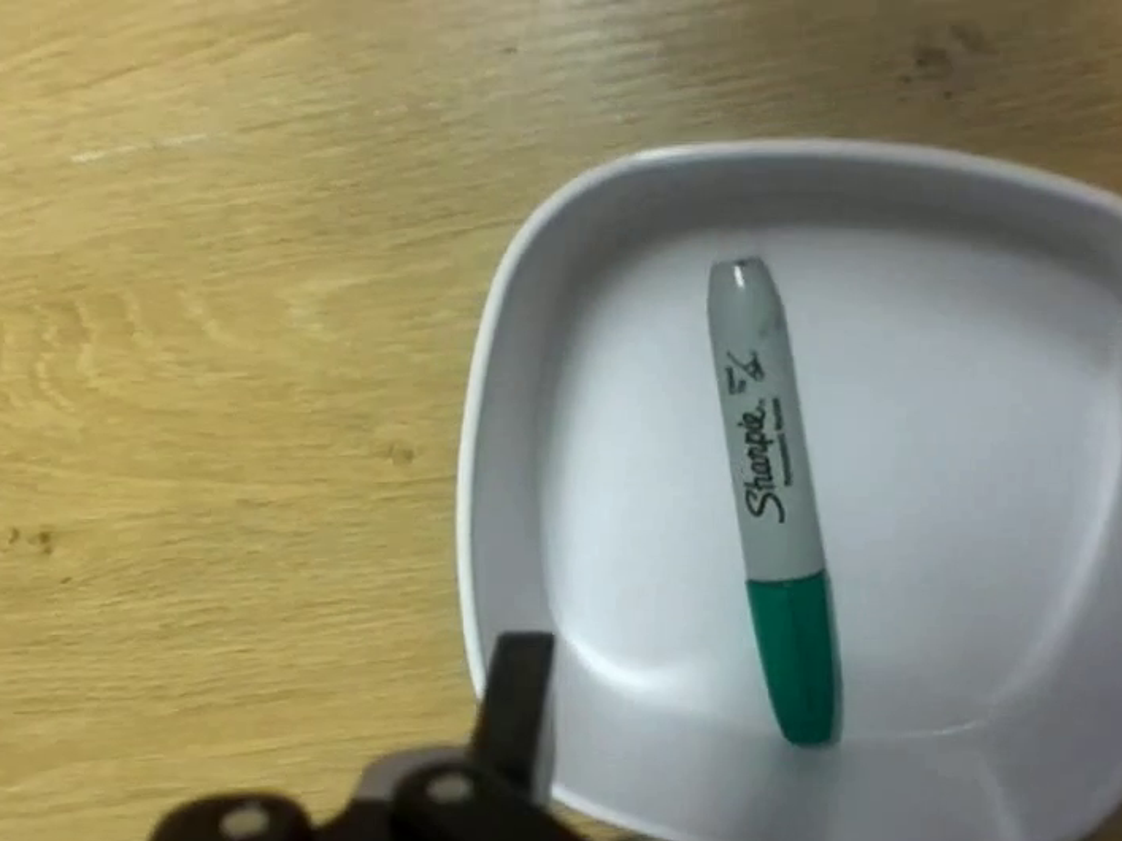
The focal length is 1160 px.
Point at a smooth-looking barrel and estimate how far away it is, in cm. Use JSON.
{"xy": [768, 419], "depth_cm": 32.9}
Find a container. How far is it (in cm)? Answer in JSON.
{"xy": [983, 478], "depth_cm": 32.7}
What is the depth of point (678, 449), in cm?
33.8
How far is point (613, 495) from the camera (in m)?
0.345
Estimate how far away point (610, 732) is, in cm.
34.9
